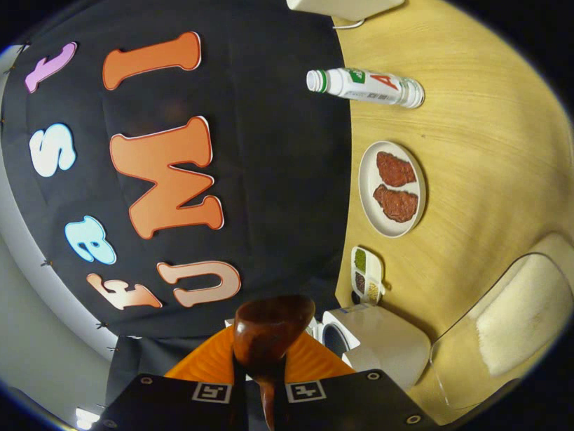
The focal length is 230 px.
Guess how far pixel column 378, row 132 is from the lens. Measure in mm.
around 441 millimeters
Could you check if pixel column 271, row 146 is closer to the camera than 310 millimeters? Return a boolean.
false
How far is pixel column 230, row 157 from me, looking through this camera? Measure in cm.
around 57.2 centimeters
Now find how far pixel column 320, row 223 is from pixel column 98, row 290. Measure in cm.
around 99.4 centimeters
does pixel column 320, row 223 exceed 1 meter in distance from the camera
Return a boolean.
false
